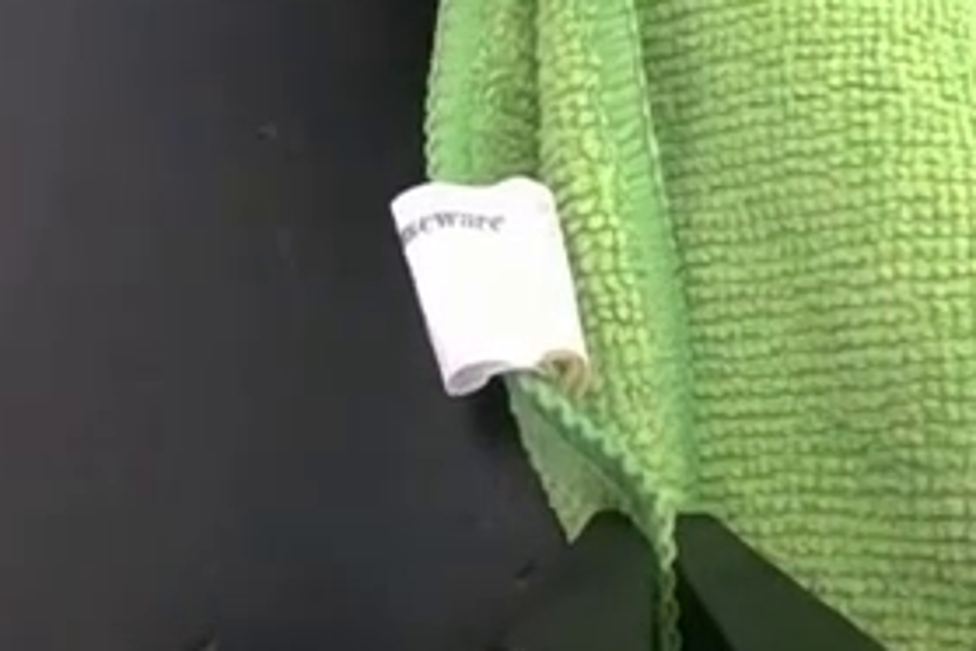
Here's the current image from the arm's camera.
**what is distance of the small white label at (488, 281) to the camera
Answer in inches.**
Approx. 4.5 in.

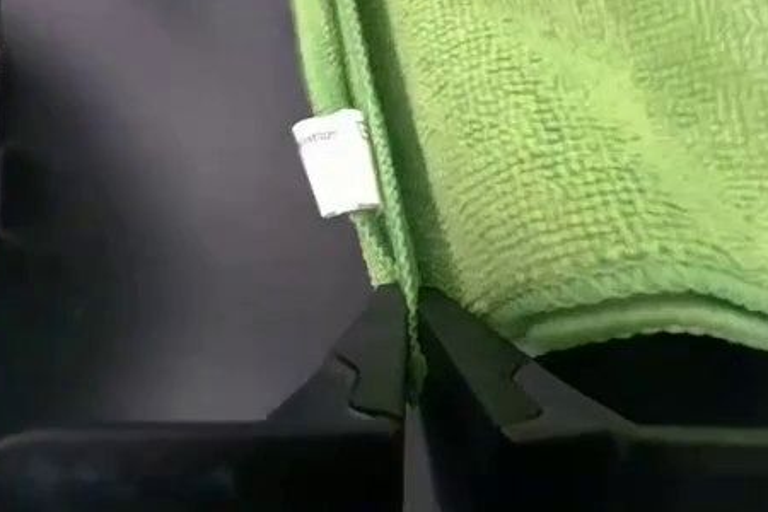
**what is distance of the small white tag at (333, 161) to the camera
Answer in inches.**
Approx. 4.5 in.

